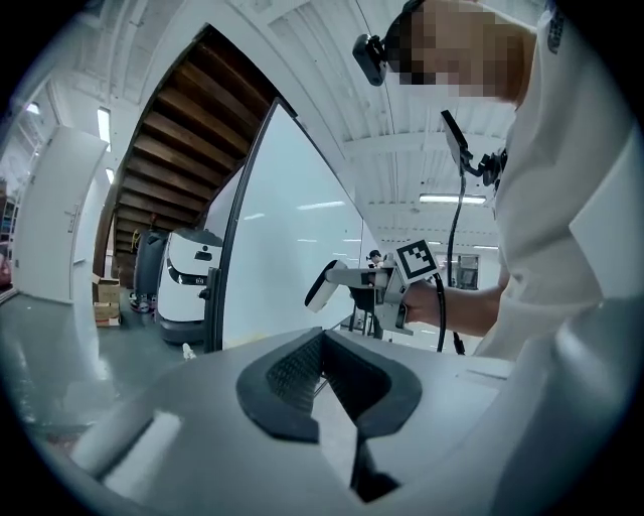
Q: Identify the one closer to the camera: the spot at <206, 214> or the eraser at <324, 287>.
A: eraser at <324, 287>
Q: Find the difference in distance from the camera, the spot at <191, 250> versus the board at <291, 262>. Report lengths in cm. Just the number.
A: 60.2
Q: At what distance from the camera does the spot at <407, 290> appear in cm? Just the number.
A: 22.3
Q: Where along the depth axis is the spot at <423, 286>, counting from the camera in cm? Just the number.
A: 22.5
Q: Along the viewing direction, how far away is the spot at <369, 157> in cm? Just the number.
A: 204.3
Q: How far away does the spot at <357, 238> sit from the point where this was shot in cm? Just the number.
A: 128.3
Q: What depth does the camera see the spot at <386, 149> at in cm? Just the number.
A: 158.7
